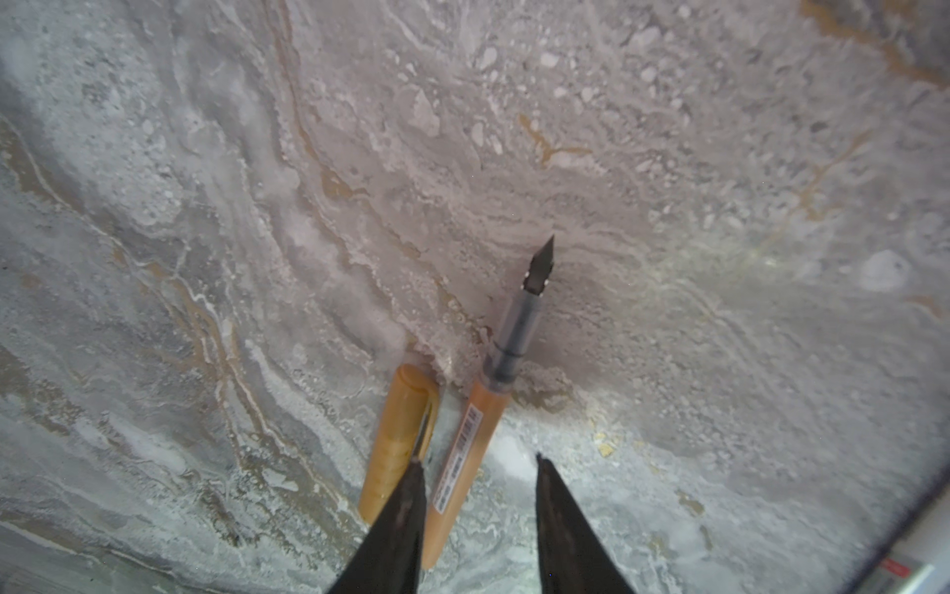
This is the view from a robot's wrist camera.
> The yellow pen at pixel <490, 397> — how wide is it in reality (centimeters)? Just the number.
1.1
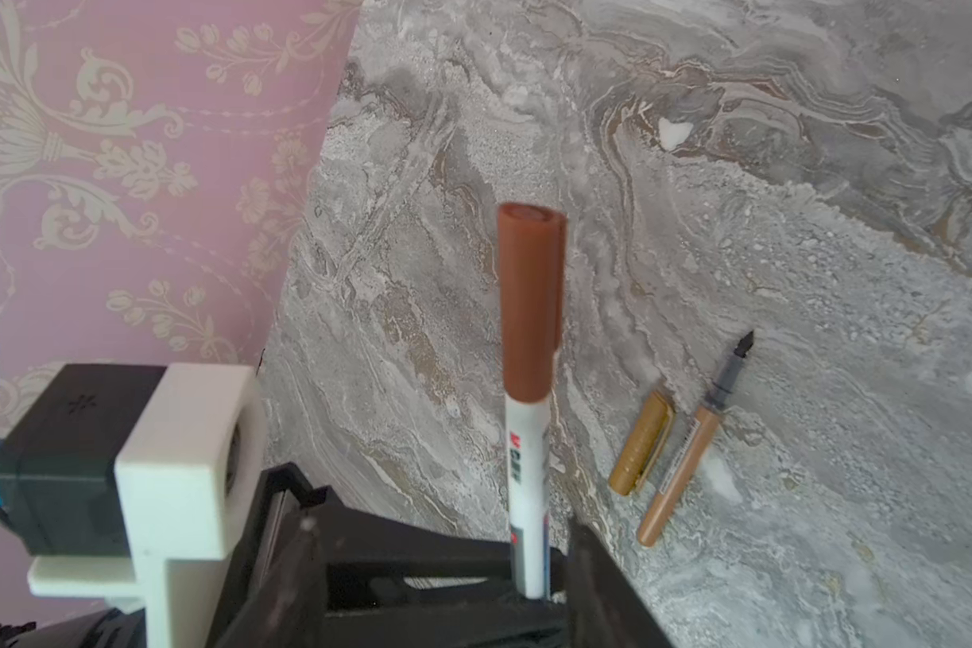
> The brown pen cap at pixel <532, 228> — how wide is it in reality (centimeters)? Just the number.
1.2
